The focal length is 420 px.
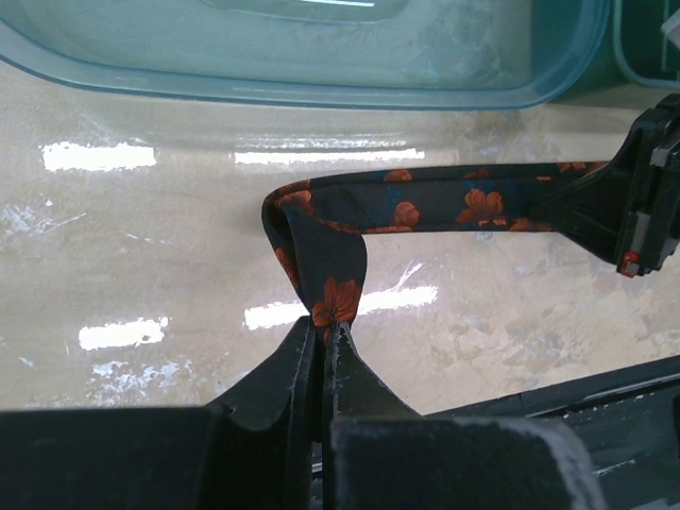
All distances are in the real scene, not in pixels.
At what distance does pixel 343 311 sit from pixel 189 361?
17.5cm

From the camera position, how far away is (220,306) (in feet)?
0.914

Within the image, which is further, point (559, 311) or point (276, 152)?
point (559, 311)

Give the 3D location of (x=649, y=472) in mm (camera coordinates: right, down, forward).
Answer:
(302, 213, 408)

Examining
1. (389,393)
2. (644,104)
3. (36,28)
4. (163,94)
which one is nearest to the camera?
(389,393)

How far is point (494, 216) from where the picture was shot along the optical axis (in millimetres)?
322

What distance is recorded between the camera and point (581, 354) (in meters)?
0.378

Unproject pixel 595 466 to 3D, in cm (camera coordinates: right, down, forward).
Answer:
(23.5, 19.7, 38.7)

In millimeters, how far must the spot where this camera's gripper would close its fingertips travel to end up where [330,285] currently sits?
15

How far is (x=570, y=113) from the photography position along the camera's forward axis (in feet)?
1.142

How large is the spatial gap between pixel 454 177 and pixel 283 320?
6.47 inches

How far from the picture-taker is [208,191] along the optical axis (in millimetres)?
270

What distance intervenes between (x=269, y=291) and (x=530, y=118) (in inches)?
9.90

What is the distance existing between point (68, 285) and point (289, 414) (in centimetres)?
24.3

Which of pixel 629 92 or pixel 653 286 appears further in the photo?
pixel 653 286

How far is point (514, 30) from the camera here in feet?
1.062

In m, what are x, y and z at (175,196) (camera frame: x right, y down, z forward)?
(-0.109, -0.040, 0.264)

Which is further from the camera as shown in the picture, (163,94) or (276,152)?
(276,152)

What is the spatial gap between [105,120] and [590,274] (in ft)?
1.308

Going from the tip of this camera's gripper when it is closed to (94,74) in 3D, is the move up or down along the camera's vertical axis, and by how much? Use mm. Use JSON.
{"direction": "up", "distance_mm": 104}

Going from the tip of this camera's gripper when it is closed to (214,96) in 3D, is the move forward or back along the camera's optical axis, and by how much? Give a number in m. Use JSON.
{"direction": "forward", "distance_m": 0.044}

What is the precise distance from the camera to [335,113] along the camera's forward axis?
0.289 meters

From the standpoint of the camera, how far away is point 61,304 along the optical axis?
25.0 centimetres

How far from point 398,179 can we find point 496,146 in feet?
0.306

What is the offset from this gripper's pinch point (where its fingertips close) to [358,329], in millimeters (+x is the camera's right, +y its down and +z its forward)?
(17, 29, 161)

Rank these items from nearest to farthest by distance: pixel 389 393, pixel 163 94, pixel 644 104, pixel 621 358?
pixel 389 393
pixel 163 94
pixel 644 104
pixel 621 358

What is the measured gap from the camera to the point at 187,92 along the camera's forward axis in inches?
7.42
